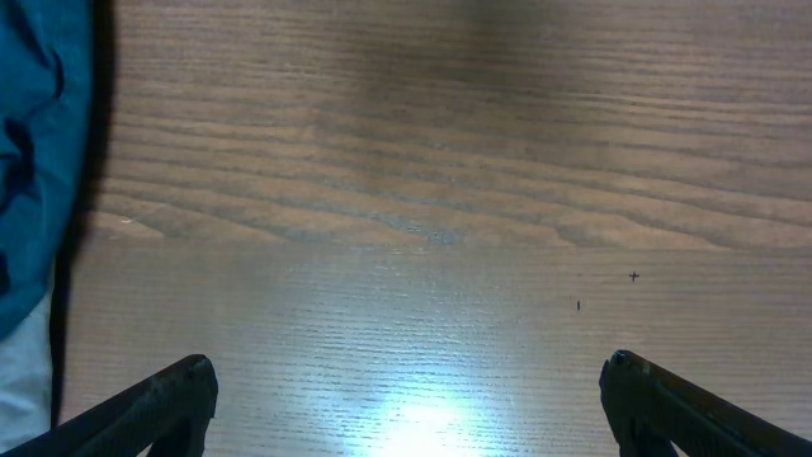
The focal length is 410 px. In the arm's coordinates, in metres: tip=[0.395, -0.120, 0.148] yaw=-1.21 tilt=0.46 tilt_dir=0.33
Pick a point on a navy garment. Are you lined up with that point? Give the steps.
Navy garment: pixel (46, 32)
Where the gripper would land: (403, 286)
Gap right in the picture: about -0.196 m
Gap up in the picture: about 0.139 m
Picture right, in the arm's axes = (cos(yaw), sin(yaw)) = (cos(-1.21), sin(-1.21)) = (0.353, -0.936)
Picture up, in the arm's axes = (-sin(yaw), cos(yaw)) = (0.936, 0.353)
Move = gap right * picture right + gap up * picture up = -0.196 * (0.353, -0.936) + 0.139 * (0.936, 0.353) = (0.061, 0.233) m
New position = tip + move = (0.395, -0.120) + (0.061, 0.233) = (0.456, 0.113) m
Length of the move = sqrt(0.061^2 + 0.233^2) = 0.241 m
Lined up (within 0.02 m)? 0.241 >= 0.02, so no
